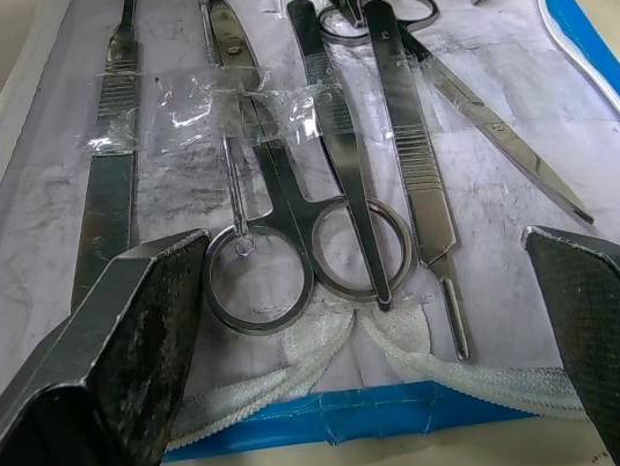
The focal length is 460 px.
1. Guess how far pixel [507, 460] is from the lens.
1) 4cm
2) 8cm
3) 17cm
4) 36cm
2
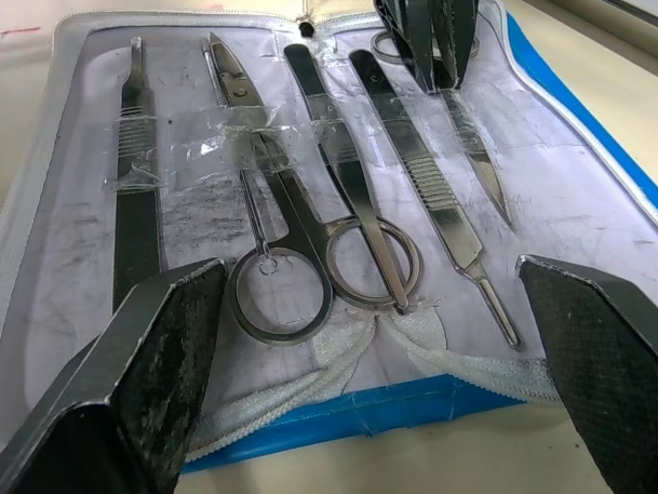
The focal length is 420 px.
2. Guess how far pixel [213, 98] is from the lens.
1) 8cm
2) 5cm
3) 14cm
3
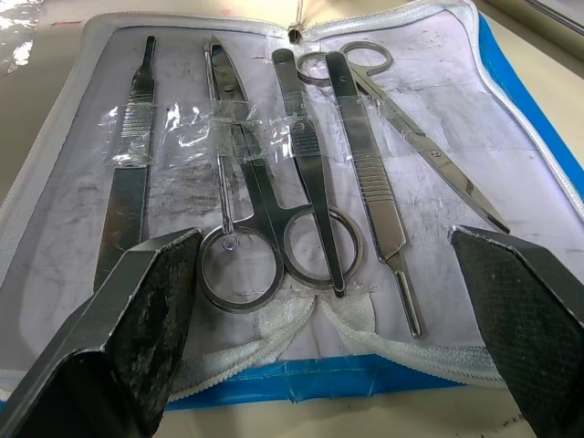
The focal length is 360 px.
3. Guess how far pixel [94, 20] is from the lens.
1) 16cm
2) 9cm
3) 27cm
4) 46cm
1
